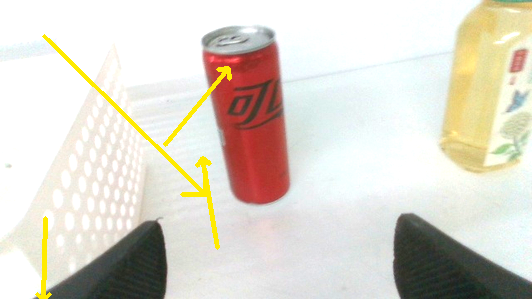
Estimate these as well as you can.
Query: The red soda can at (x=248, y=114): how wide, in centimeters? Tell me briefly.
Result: The width across the red soda can at (x=248, y=114) works out to 5.2 cm.
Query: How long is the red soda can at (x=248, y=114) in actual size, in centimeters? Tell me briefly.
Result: Judging from the image, the red soda can at (x=248, y=114) is about 14.8 cm long.
